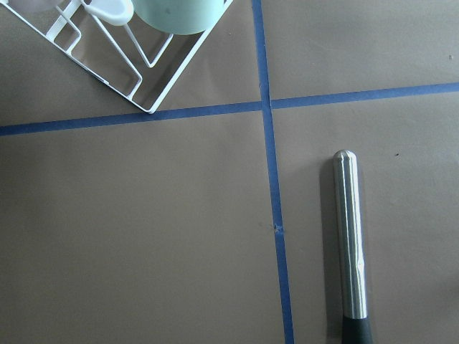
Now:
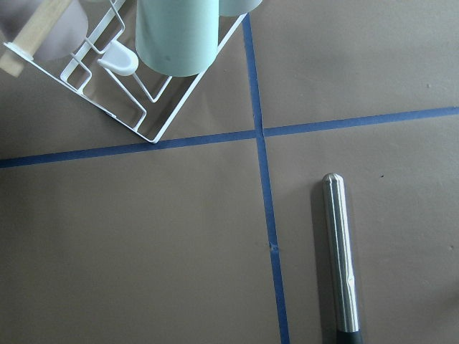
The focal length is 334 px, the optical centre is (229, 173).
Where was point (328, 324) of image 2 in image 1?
[334, 310]
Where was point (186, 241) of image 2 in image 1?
[185, 220]
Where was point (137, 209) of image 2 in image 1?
[131, 185]
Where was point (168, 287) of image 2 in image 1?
[165, 268]
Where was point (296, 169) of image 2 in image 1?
[305, 145]
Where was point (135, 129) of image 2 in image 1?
[129, 97]
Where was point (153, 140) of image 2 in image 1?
[149, 109]
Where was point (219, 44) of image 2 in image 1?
[224, 2]
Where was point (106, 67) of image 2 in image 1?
[94, 14]
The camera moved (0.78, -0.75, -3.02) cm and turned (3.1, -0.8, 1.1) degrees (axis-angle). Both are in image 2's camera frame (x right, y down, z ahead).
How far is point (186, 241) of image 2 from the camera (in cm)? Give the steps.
Same point in image 1: (185, 220)
Lens distortion: small
With the camera's turn undone = (185, 220) rotated by (-3.1, 0.8, -1.1) degrees = (190, 239)
Parallax in x = 190 - 186 = 4 px, too small to triangulate
Depth ≈ 38.2 cm
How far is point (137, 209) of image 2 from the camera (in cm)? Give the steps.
Same point in image 1: (131, 185)
Lens distortion: small
With the camera's turn undone = (131, 185) rotated by (-3.1, 0.8, -1.1) degrees = (136, 205)
Parallax in y = 205 - 209 = -4 px, too small to triangulate
Depth ≈ 38.2 cm
